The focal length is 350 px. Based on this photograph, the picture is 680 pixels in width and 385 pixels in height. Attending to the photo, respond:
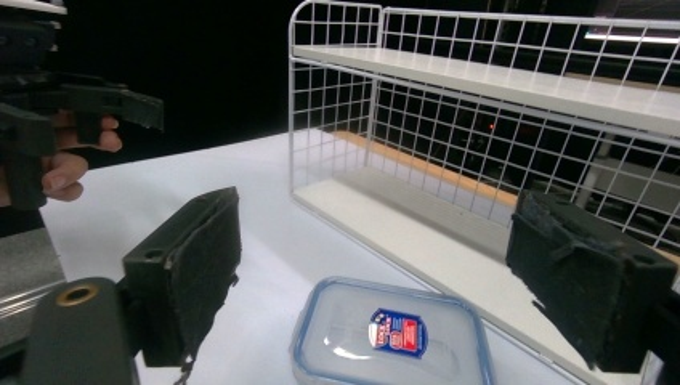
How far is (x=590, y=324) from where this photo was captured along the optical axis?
0.229 ft

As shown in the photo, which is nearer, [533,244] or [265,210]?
[533,244]

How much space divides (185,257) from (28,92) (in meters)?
0.29

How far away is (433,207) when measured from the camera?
46.6cm

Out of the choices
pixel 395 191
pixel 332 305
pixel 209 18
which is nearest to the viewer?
pixel 332 305

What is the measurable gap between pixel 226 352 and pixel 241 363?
0.02 meters

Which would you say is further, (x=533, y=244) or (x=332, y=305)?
(x=332, y=305)

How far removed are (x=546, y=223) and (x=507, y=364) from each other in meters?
0.25

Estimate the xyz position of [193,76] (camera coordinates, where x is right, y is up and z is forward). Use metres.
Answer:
(-0.339, 0.274, 0.810)

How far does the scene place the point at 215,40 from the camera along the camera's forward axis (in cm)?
81.0

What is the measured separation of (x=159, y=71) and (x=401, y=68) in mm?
663

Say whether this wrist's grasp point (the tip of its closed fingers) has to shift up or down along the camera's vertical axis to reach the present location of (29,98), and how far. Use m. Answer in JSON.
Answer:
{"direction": "up", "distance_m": 0.079}

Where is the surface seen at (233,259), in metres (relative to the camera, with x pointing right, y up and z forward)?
(-0.027, -0.017, 0.090)

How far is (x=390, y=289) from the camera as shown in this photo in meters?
0.27

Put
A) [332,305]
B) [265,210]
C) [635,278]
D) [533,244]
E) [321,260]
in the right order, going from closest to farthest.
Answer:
[635,278] < [533,244] < [332,305] < [321,260] < [265,210]

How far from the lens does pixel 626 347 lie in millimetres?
66

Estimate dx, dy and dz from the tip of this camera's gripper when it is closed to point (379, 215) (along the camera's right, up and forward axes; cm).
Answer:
(4.2, -2.0, 32.5)

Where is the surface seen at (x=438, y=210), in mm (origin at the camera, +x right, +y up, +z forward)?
(132, -23, 458)

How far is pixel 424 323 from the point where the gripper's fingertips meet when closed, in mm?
159

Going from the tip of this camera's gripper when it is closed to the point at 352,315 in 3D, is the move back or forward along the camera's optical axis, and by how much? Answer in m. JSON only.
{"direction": "forward", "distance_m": 0.131}

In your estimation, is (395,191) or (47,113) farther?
(395,191)

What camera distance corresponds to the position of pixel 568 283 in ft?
0.25

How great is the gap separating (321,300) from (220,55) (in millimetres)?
752

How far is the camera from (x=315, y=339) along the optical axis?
22.4 centimetres

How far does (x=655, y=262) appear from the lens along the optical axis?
61mm

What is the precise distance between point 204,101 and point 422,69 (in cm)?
67.6

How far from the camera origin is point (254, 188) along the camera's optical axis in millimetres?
512
